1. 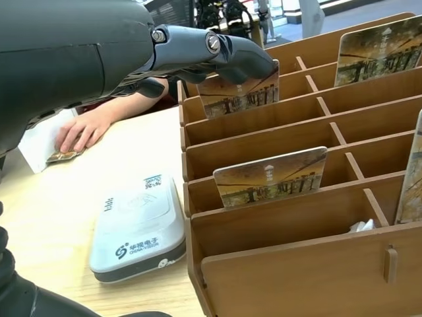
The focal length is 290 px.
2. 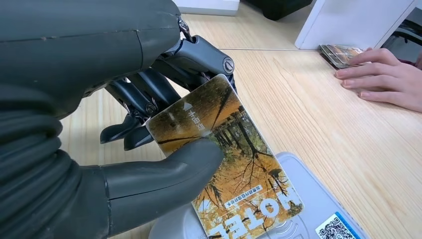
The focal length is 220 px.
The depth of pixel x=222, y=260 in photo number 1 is 5 inches.
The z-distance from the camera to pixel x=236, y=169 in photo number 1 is 5 inches.
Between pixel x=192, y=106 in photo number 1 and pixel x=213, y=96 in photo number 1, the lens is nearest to pixel x=213, y=96 in photo number 1.
